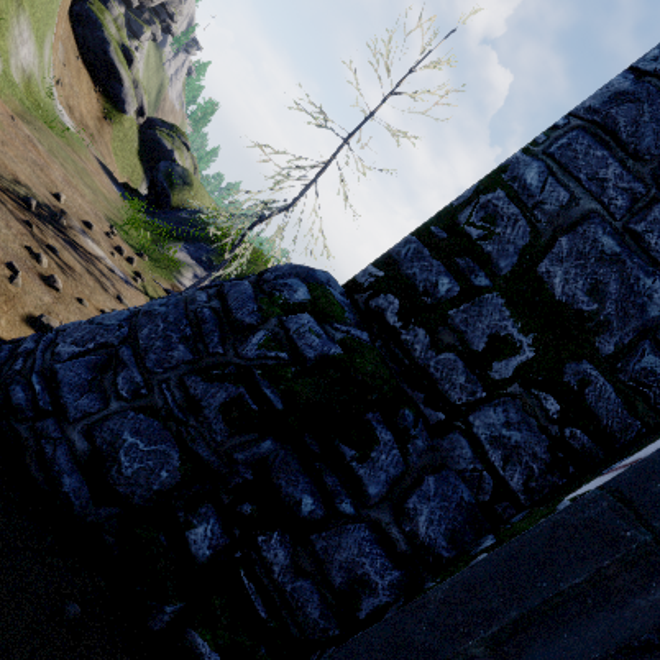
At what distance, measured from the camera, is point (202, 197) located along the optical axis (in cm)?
2732

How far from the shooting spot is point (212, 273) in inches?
473

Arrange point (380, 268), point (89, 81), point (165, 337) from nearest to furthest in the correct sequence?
point (165, 337) < point (380, 268) < point (89, 81)

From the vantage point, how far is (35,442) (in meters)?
3.98

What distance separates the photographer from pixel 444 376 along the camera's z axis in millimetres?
4822

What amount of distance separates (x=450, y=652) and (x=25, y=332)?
18.4ft

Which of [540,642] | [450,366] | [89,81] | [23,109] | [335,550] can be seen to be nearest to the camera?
[540,642]

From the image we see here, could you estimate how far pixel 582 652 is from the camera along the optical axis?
1885 millimetres

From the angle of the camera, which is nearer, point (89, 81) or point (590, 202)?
point (590, 202)

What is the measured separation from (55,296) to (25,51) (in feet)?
53.4

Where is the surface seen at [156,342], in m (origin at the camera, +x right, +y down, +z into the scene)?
(-1.49, 0.12, 4.35)

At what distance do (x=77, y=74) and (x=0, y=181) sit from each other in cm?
2955

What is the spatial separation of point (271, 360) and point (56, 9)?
24959 millimetres

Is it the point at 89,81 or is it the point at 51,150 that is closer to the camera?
the point at 51,150

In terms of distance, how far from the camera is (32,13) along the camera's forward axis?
1846 cm

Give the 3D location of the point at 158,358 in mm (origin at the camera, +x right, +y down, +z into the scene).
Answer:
(-1448, 255, 4261)

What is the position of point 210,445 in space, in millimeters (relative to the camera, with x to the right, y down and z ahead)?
(-987, 957, 4141)

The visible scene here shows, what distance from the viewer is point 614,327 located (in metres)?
4.62

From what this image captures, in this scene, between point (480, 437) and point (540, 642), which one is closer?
point (540, 642)

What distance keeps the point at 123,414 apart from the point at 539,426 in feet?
11.3

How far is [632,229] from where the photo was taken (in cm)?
477

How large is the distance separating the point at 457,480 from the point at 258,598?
1.93 metres

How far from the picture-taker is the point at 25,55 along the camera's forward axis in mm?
18437
